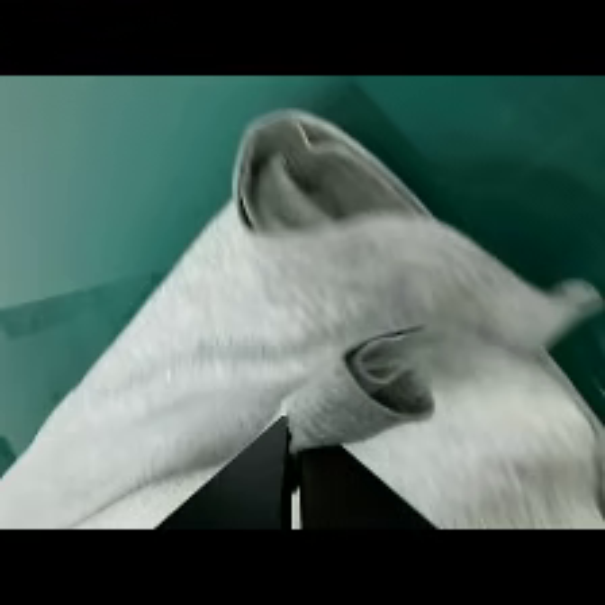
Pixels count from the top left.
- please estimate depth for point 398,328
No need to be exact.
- Looks like 19 centimeters.
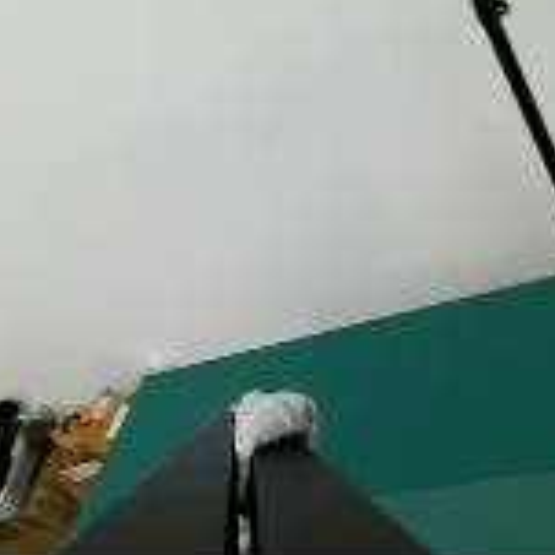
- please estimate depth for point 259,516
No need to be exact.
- Looks like 12 centimeters.
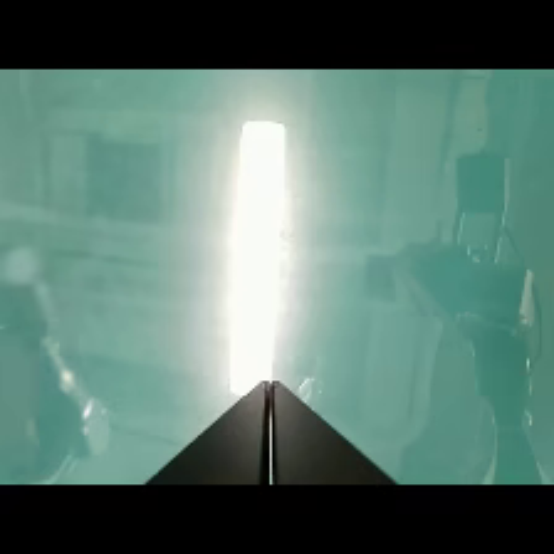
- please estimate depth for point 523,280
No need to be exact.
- Looks like 27 centimeters.
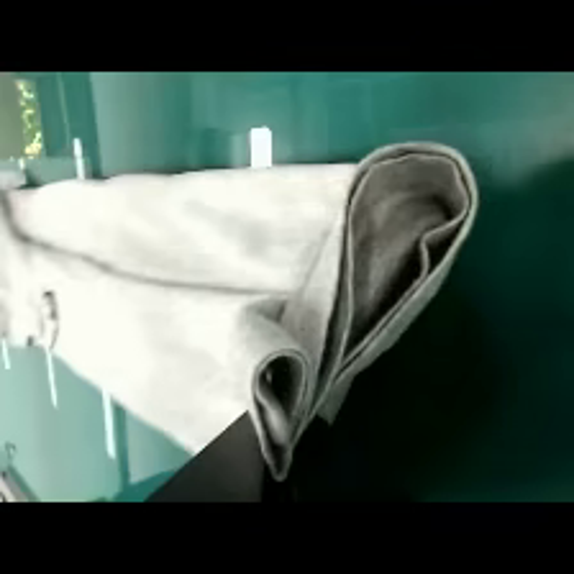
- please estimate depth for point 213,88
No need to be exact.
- Looks like 26 centimeters.
